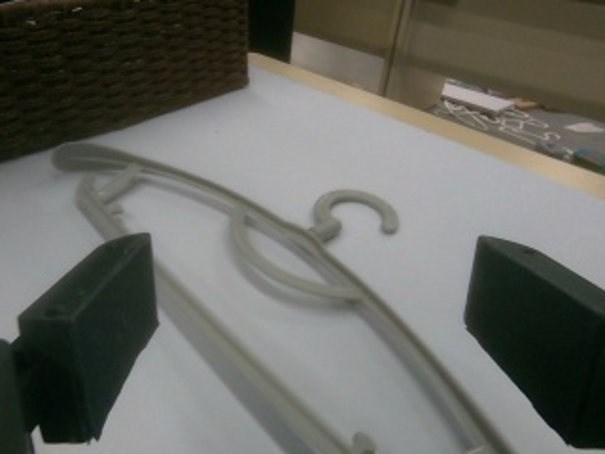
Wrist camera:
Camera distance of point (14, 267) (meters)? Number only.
0.252
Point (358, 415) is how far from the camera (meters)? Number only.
0.201
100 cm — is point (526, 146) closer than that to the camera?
No.
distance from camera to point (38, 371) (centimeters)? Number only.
6.2
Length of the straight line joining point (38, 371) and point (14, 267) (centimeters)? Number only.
23.9
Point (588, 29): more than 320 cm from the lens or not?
No.
